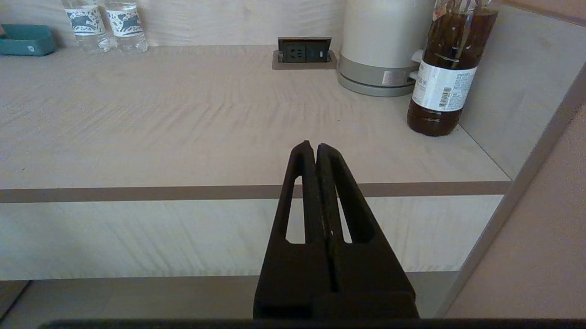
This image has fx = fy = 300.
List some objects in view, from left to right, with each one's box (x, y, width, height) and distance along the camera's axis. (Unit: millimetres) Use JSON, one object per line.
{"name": "teal tray", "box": [0, 24, 57, 32], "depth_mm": 627}
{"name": "clear water bottle", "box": [62, 0, 49, 53], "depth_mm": 629}
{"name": "clear water bottle", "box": [105, 0, 43, 54], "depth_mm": 614}
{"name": "black power outlet", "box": [278, 37, 53, 26], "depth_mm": 607}
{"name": "white electric kettle", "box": [337, 0, 98, 97], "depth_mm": 426}
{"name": "brown plastic bottle", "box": [407, 0, 92, 136], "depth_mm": 298}

